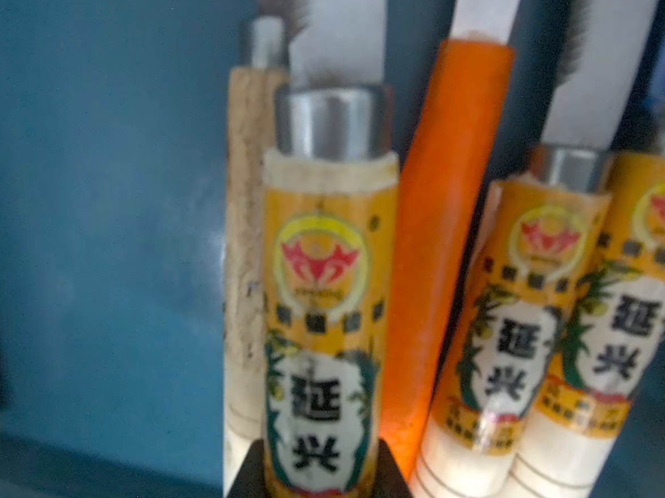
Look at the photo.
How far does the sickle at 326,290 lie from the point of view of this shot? 5.6 centimeters
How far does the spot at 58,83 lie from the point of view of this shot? 9.3 centimeters
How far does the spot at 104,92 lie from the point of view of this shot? 9.3 centimeters
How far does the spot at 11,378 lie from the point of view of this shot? 12.8 centimeters
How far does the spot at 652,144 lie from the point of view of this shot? 8.1 centimeters
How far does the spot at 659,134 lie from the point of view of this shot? 8.1 centimeters
